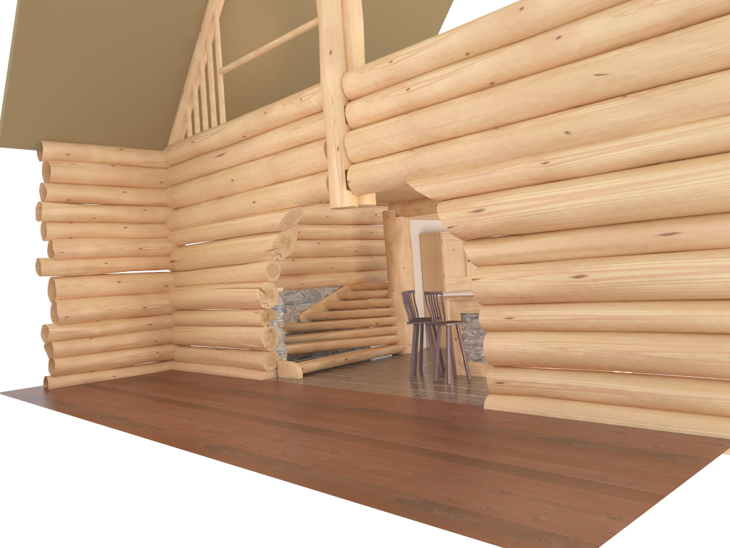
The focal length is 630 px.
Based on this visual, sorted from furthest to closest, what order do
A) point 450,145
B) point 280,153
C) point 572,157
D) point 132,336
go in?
point 132,336 > point 280,153 > point 450,145 > point 572,157

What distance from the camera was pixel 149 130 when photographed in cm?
1230

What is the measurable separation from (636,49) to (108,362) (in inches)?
397

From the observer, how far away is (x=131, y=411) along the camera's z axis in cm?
852

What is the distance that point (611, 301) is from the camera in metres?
6.32

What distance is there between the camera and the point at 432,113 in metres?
7.69

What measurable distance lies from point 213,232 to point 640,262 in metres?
7.73

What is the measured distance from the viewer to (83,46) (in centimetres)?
1061

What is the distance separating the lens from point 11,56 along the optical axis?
33.1ft

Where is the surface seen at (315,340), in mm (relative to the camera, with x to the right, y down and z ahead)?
(-940, 1251, 11992)

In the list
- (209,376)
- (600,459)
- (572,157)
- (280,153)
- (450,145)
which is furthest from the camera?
(209,376)

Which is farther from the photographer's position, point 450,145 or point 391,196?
point 391,196

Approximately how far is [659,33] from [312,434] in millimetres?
5172

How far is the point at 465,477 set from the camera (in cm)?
490

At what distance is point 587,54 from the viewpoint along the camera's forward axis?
6.44 meters

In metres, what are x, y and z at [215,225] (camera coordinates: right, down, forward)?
(-2.71, -0.87, 11.46)

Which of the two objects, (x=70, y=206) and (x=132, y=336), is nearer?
(x=70, y=206)

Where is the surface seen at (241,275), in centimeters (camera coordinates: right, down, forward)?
(-215, 3, 1101)

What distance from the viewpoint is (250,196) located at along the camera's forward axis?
34.6 ft

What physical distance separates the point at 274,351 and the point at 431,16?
895 cm

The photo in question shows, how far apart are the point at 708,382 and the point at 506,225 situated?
252 centimetres

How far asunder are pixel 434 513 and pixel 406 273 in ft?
28.7
